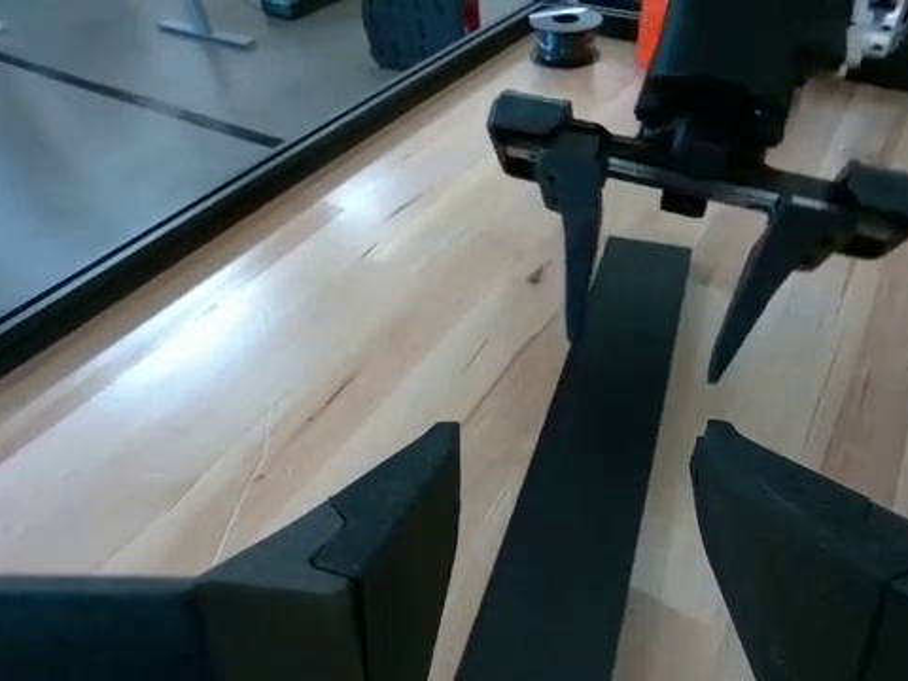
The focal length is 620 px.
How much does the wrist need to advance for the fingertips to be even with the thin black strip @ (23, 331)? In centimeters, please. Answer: 21 centimeters
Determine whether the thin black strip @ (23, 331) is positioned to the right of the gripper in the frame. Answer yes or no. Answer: no
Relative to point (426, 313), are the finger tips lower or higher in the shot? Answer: lower
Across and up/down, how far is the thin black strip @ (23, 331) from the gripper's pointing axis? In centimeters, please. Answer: 28 centimeters to the left / 5 centimeters down
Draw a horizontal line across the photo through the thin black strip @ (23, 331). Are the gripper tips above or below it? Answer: below
